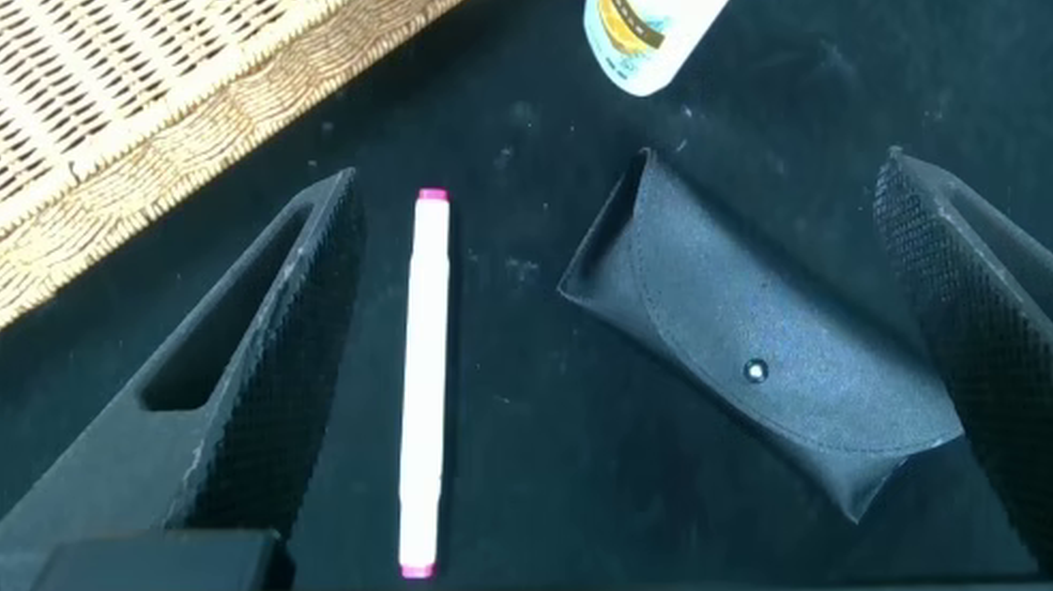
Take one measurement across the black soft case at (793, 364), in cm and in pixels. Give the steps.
True size ≈ 15.7 cm
Edge pixels: (600, 214), (910, 456)
Size in the image = sqrt((910 - 600)^2 + (456 - 214)^2) = 393 px
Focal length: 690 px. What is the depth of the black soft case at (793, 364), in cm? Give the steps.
Distance from the camera = focal length * true size / size in the image = 690 * 15.7 / 393 = 27.6 cm
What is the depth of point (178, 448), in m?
0.069
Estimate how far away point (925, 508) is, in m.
0.299
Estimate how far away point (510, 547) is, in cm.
27.9
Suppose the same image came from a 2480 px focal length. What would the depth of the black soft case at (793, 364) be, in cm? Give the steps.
Distance from the camera = focal length * true size / size in the image = 2480 * 15.7 / 393 = 99.1 cm
